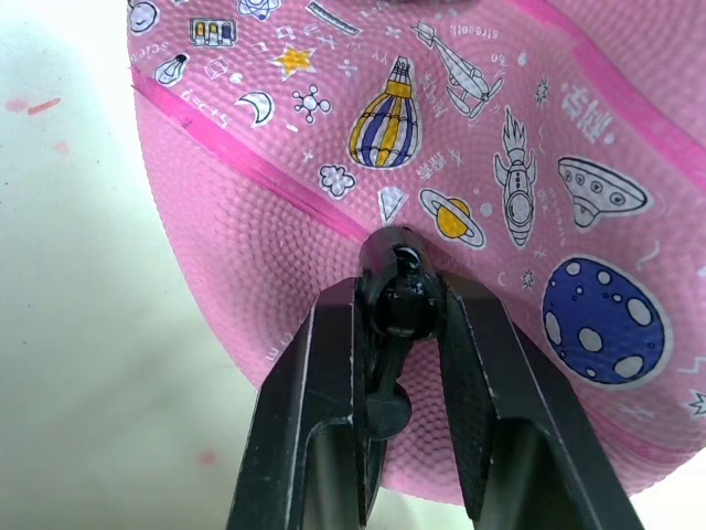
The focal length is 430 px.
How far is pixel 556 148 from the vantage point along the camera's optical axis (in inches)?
3.17

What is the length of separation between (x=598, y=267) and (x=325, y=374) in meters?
0.052

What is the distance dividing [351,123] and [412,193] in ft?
0.072

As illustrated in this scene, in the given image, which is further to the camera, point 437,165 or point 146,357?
point 146,357

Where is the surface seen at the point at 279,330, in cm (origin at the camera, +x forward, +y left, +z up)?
(9.8, 1.7, -1.6)

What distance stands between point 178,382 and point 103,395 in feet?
0.090

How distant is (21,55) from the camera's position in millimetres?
189

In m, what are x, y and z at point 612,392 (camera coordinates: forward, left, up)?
(0.079, -0.048, -0.024)

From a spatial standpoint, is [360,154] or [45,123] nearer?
[360,154]

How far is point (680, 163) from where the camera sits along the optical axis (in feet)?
0.211

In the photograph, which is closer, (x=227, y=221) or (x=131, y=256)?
(x=227, y=221)

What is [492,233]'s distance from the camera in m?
0.100

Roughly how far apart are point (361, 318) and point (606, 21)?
0.211 feet

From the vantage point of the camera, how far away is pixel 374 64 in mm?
96

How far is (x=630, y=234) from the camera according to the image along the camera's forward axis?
0.230ft

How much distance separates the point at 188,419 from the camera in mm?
161

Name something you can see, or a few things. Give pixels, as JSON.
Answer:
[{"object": "needle", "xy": [404, 265]}]

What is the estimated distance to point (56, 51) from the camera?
0.627 feet
